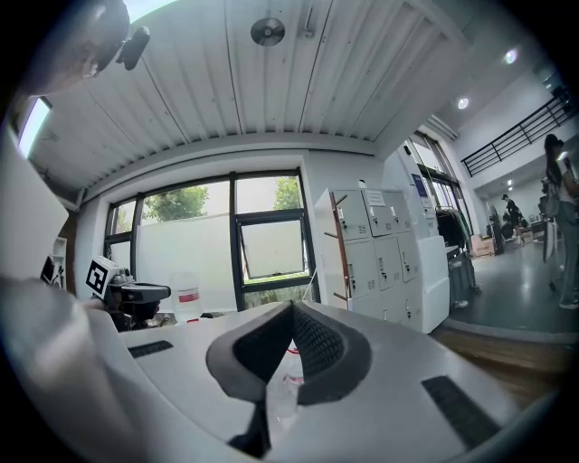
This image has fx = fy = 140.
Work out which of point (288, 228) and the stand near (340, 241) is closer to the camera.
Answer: The stand near (340, 241).
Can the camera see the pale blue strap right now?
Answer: Nope.
